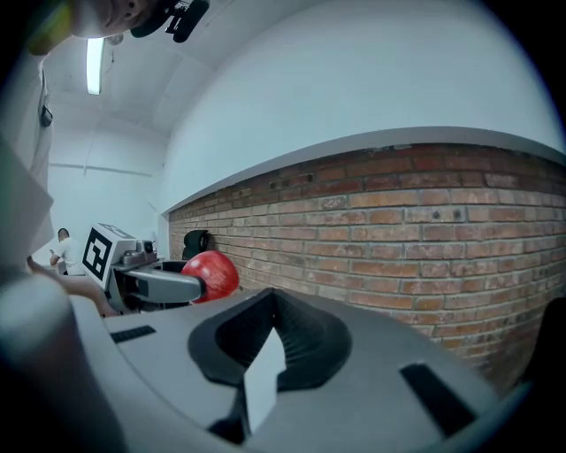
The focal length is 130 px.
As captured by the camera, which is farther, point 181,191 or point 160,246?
point 160,246

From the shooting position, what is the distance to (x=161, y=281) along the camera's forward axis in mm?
109

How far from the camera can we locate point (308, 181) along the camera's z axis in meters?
0.522

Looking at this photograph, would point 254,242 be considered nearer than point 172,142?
Yes

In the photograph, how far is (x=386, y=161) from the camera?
356 mm

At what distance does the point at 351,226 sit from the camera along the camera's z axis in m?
0.433

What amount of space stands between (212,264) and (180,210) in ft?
5.618

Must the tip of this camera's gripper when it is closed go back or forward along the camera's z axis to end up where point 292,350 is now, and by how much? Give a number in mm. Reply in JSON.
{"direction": "back", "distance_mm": 28}

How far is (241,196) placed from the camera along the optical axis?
2.449 feet

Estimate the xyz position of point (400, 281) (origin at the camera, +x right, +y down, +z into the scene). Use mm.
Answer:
(387, 182, 332)

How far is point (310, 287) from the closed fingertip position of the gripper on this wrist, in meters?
0.469

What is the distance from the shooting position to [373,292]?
0.379 meters

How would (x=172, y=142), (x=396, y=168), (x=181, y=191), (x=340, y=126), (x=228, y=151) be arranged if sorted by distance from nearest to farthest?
1. (x=340, y=126)
2. (x=396, y=168)
3. (x=228, y=151)
4. (x=181, y=191)
5. (x=172, y=142)

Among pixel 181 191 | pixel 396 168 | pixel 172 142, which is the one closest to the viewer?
pixel 396 168

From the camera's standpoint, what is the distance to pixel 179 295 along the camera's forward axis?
11.5cm

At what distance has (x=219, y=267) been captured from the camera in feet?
0.514

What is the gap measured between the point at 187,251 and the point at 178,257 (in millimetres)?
855

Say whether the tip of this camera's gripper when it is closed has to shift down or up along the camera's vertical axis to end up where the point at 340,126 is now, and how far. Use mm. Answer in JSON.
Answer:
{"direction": "up", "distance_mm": 340}

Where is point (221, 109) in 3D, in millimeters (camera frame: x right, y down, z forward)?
(-403, -789, 691)

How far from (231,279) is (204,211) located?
1035 millimetres

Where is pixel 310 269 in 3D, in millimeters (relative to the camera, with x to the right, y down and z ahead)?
(118, 174, 516)

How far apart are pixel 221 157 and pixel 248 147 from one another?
0.219 m

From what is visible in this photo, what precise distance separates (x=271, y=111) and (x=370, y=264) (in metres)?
0.697

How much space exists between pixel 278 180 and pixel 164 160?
251.7 centimetres

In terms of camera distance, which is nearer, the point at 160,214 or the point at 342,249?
the point at 342,249

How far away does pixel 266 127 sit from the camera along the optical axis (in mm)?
466

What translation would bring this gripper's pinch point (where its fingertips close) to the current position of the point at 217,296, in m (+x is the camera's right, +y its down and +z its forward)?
(-0.070, 0.033, 0.035)
